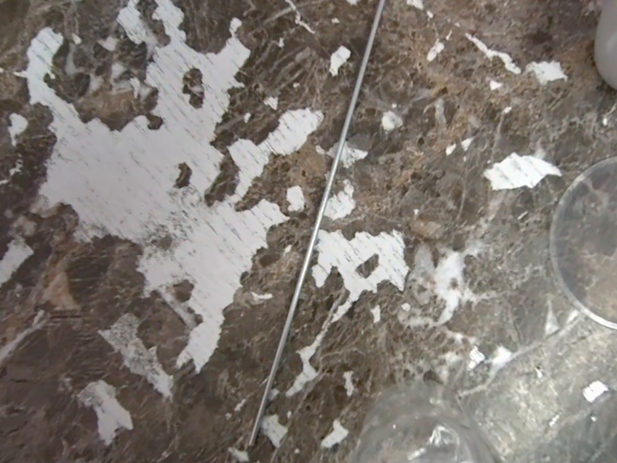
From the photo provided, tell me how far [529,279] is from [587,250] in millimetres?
25

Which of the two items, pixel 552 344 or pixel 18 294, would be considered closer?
pixel 552 344

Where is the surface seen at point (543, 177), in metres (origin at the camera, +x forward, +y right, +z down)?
(0.160, 0.091, -0.020)

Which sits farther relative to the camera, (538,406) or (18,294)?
(18,294)

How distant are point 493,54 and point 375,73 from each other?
1.84 inches

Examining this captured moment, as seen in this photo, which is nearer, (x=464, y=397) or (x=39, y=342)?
(x=464, y=397)

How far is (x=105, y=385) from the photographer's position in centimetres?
18.6

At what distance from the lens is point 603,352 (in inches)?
5.87

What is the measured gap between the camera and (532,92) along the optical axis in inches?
6.43

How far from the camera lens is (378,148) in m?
0.173

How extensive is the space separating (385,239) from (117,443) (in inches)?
5.08

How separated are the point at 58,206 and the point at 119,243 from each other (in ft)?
0.094

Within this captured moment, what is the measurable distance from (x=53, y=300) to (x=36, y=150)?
0.057m

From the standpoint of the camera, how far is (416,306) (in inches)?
6.49

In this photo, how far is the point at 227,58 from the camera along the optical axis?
189mm

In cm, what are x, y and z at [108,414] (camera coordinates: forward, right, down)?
(18.5, -7.7, 6.8)

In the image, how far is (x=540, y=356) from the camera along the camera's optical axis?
154mm

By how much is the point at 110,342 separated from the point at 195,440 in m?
0.049

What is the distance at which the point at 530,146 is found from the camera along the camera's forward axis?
0.162 m

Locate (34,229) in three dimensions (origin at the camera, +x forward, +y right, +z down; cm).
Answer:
(19.8, -10.6, 0.0)

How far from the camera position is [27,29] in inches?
8.15
